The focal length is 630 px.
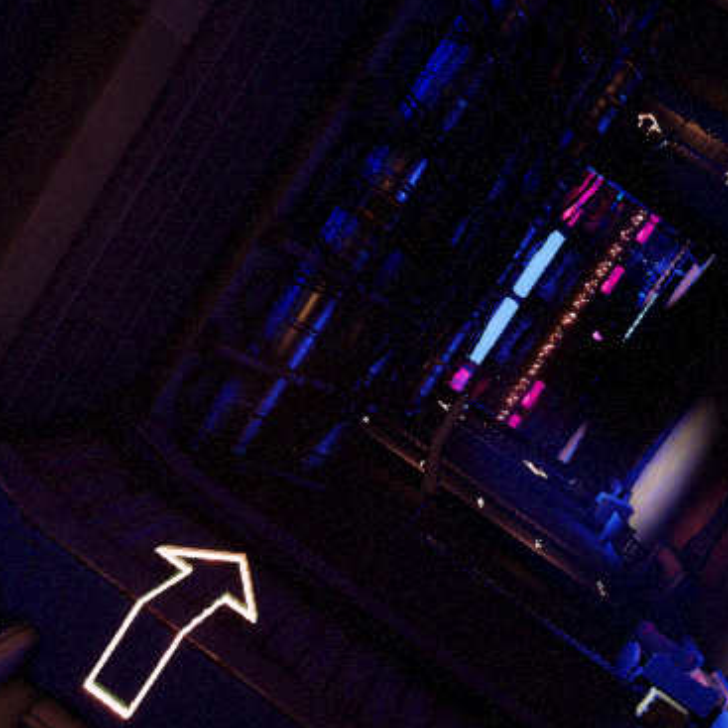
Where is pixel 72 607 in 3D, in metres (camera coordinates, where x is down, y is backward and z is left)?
(1.97, -5.42, 2.29)

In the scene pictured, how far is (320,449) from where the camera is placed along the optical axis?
10.1 m

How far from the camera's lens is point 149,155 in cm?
570

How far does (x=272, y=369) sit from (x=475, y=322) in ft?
33.2

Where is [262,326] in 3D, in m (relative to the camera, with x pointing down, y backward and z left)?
(-0.50, -8.98, 1.31)

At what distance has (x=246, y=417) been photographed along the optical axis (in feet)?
29.6

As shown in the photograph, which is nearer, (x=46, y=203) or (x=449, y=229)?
(x=46, y=203)

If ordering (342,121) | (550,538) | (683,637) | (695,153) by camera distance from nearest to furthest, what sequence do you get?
(342,121) → (683,637) → (550,538) → (695,153)

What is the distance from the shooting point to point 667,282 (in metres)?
45.7

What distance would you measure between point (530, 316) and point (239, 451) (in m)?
33.5

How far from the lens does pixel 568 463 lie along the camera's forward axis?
35495 millimetres

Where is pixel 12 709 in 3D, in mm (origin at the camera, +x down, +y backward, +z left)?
(2673, -5259, 2654)

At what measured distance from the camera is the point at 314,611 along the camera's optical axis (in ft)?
22.6

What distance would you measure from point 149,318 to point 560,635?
6155 millimetres

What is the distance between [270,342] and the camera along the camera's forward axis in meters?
8.84

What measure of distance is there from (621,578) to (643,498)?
3654 mm

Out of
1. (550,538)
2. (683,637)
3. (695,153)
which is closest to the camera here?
(683,637)

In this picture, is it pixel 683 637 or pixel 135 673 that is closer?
pixel 135 673

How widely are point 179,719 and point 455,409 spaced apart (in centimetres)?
429

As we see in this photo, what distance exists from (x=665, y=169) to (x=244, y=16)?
1040 inches

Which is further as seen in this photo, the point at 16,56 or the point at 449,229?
the point at 449,229

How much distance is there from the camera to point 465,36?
7686 mm

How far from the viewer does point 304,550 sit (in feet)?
24.6
